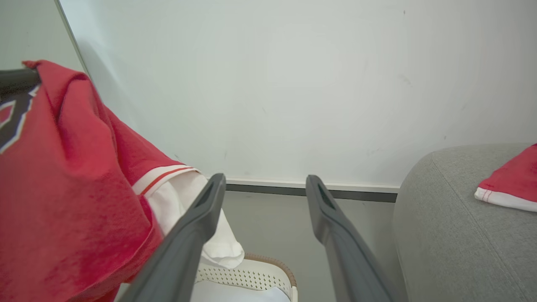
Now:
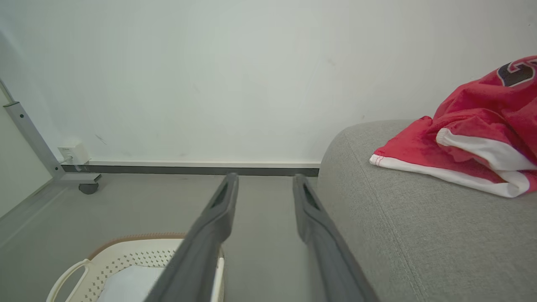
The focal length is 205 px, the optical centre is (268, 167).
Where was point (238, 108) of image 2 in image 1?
[304, 129]
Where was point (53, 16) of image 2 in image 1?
[147, 55]
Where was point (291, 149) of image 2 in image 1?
[357, 171]
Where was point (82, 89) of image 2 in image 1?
[167, 115]
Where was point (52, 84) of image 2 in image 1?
[143, 111]
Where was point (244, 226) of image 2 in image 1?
[308, 250]
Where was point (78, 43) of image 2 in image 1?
[166, 77]
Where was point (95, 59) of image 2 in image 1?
[179, 90]
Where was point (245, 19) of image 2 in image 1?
[316, 46]
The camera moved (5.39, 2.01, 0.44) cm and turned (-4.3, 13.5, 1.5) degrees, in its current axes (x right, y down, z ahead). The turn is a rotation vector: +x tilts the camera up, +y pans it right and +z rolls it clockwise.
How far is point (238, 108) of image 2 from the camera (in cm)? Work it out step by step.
In image 1: (304, 129)
Lens distortion: small
Corrected for the turn = (304, 129) rotated by (4.3, -13.5, -1.5) degrees = (254, 113)
Parallax in x = 254 − 238 = 16 px
Pixels from centre = 254 − 268 = -14 px
Depth = (focal length × move right − pixels from centre × move ahead) / parallax = (205 × 5.39 − (-14) × 0.44) / 16 = (1104.95 − (-6.16)) / 16 = 1111.11 / 16 = 69.4 cm
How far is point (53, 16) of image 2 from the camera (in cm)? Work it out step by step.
In image 1: (147, 55)
Lens distortion: too large to triangulate
Depth ≈ 57.8 cm
